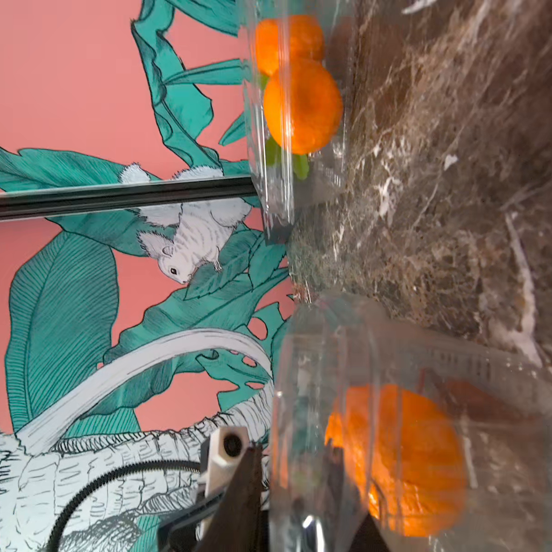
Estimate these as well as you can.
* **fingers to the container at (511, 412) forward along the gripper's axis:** 3.0 centimetres
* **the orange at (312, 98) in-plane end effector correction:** right: 1.6 centimetres, then up: 10.0 centimetres
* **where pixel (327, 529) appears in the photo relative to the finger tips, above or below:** below
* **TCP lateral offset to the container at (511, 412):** right: 9.1 centimetres
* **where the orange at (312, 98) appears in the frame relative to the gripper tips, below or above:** above
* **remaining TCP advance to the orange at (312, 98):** 19.9 centimetres
